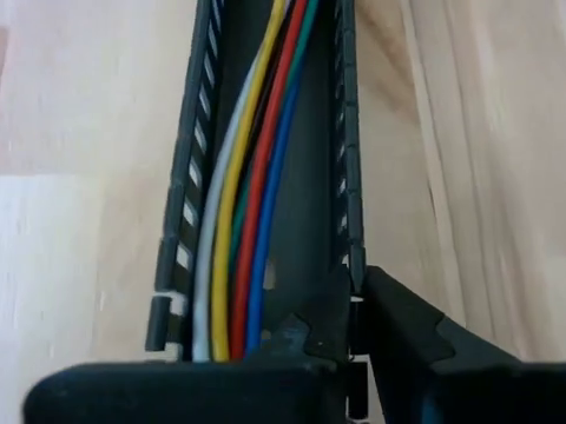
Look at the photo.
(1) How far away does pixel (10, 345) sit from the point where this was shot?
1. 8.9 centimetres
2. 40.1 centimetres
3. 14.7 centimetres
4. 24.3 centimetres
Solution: 3.
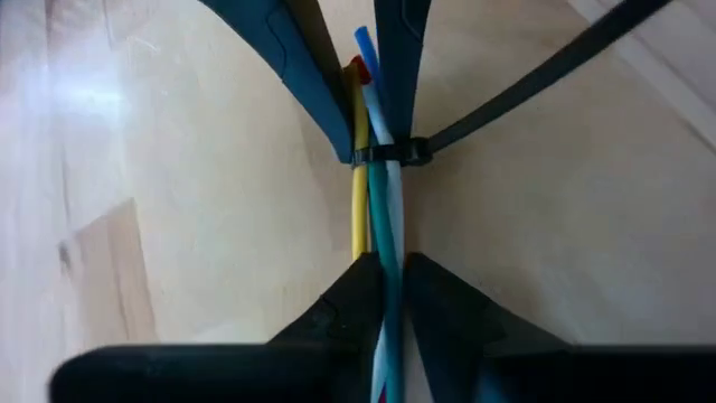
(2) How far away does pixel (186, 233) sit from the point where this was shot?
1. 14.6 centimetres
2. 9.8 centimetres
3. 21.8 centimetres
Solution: 1.
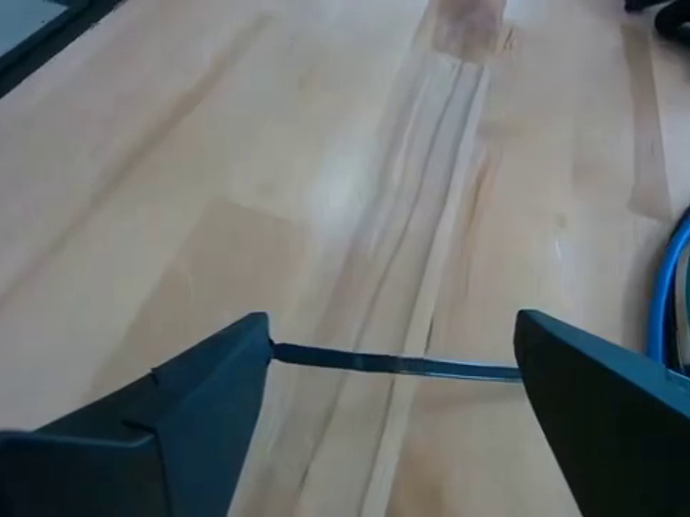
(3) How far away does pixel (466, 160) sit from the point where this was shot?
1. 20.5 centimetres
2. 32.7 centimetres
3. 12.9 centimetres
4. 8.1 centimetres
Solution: 1.
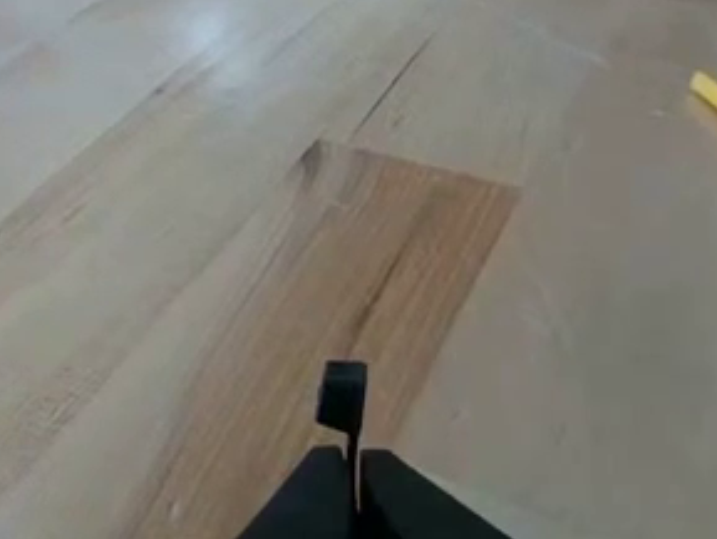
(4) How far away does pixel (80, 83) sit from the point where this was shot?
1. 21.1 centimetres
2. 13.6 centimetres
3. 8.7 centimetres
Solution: 1.
